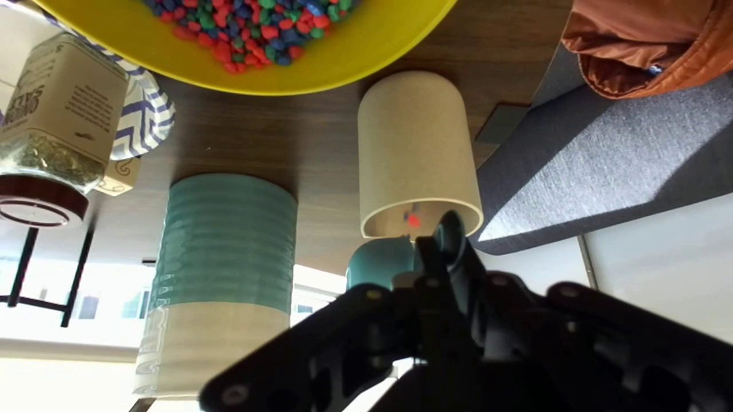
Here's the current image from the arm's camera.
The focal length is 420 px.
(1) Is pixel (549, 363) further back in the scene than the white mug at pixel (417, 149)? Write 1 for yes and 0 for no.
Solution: 0
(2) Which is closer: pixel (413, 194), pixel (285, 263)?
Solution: pixel (413, 194)
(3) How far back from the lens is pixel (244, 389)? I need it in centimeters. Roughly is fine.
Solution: 8 centimetres
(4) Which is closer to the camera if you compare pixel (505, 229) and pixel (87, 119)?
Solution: pixel (87, 119)
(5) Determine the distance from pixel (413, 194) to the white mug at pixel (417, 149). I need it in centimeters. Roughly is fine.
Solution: 3 centimetres
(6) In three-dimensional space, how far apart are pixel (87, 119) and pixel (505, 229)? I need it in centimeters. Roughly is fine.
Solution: 160 centimetres
